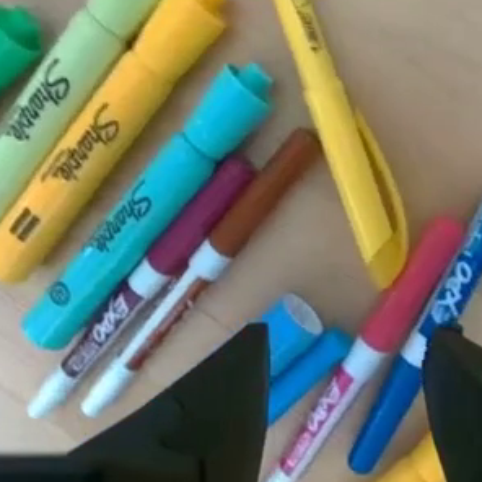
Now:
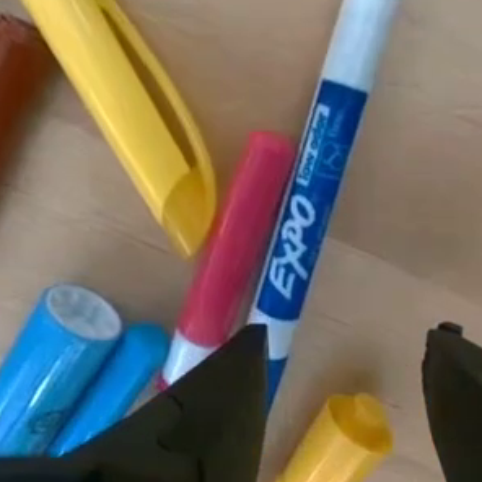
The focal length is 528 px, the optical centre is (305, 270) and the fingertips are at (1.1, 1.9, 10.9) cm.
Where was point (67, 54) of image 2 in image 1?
[332, 153]
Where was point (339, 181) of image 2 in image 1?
out of view
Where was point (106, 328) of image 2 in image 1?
[313, 326]
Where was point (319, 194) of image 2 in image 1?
[478, 263]
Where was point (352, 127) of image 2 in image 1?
out of view
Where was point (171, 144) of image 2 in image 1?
[384, 215]
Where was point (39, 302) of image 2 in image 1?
[278, 303]
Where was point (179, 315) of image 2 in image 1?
[362, 326]
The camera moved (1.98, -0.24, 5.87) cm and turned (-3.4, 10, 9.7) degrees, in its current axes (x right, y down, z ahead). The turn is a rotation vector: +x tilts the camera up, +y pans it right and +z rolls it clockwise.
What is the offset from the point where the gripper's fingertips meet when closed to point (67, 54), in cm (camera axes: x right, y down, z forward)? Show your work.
Match in image 1: (332, 153)
Lens distortion: small
Without the rotation = (332, 153) rotated by (3.4, -10, -9.7) degrees = (216, 123)
Disparity in x = 216 − 67 = 149 px
Pixels from centre = 216 − 305 = -89 px
Depth = (focal length × move right − pixels from centre × move ahead) ÷ disparity = (528 × 1.98 − (-89) × 5.87) ÷ 149 = (1045.44 − (-522.43)) ÷ 149 = 1567.87 ÷ 149 = 10.5 cm
Right of the camera = (x − centre x) × depth ÷ focal length = (67 − 305) × 10.5 ÷ 528 = -4.7 cm
Down from the camera = (y − centre y) × depth ÷ focal length = (54 − 270) × 10.5 ÷ 528 = -4.3 cm
From the fingertips = (right, down, depth) − fingertips = (-4.7, -4.3, 10.5) − (1.1, 1.9, 10.9) = (-5.8, -6.2, -0.4) cm
Is that point where the fingertips would close? no
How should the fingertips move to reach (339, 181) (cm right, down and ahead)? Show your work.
Match in image 1: out of view, so can't triangulate
Depth by eye ≈ 11.2 cm
Right of the camera = (x − centre x) × depth ÷ focal length = (339 − 305) × 11.2 ÷ 528 = 0.7 cm
Down from the camera = (y − centre y) × depth ÷ focal length = (181 − 270) × 11.2 ÷ 528 = -1.9 cm
From the fingertips = (right, down, depth) − fingertips = (0.7, -1.9, 11.2) − (1.1, 1.9, 10.9) = (-0.4, -3.8, 0.3) cm
Is that point where the fingertips would close? no
